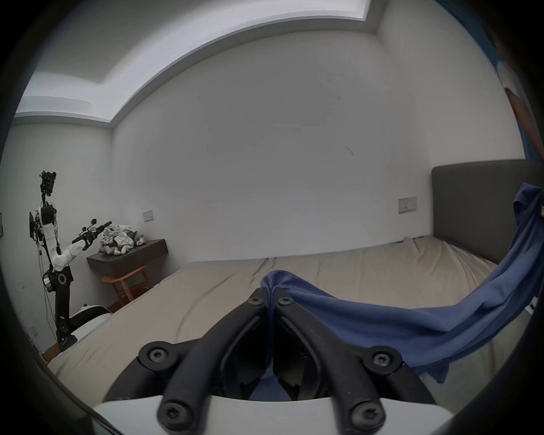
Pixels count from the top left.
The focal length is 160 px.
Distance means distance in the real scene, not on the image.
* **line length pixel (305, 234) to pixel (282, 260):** 9.1 in
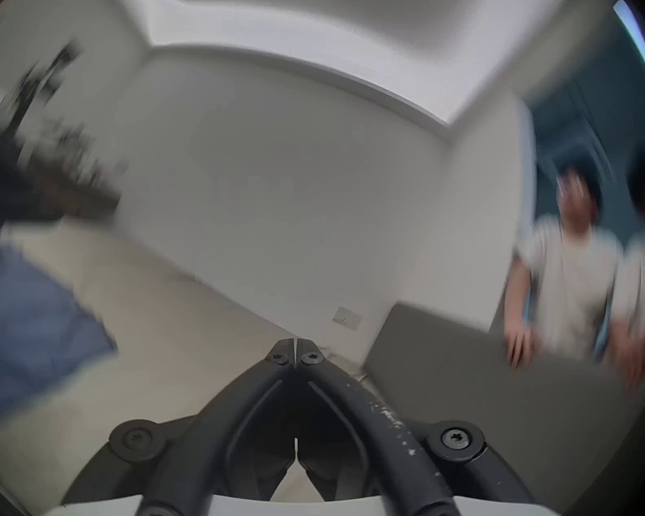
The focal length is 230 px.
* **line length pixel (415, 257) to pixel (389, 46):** 63.1 in
